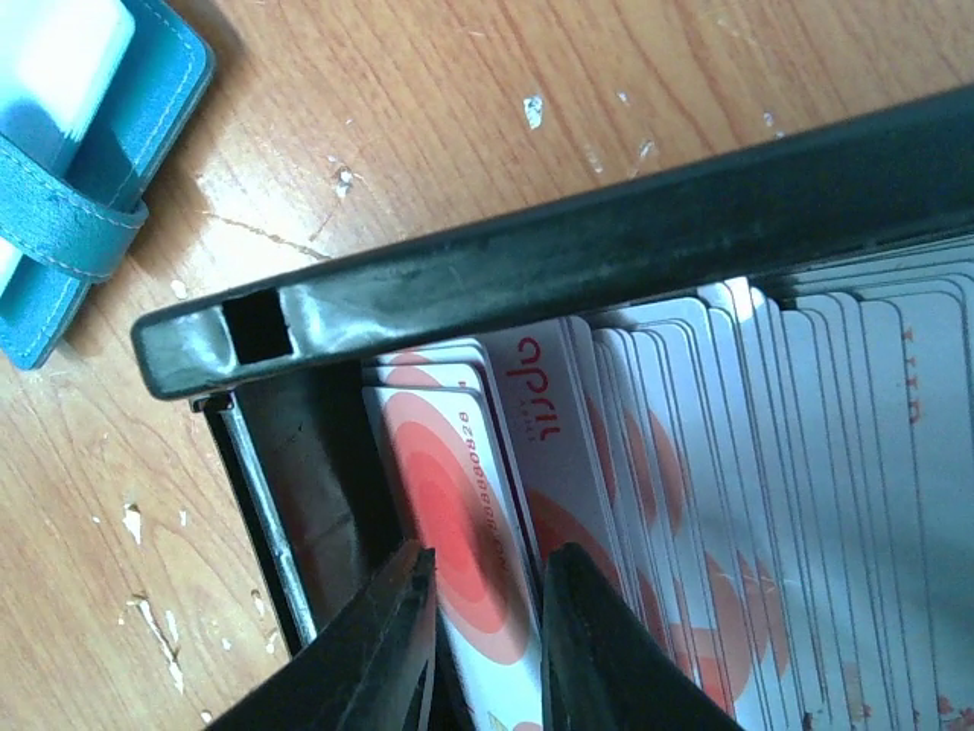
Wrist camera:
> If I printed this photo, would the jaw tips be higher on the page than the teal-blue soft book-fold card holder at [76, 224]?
No.
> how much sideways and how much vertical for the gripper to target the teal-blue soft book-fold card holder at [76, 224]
Move 0.096 metres left and 0.039 metres up to align with the teal-blue soft book-fold card holder.
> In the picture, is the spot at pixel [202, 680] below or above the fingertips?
In the picture, the spot at pixel [202, 680] is below the fingertips.
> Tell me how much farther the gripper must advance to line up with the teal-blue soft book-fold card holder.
0.063 metres.
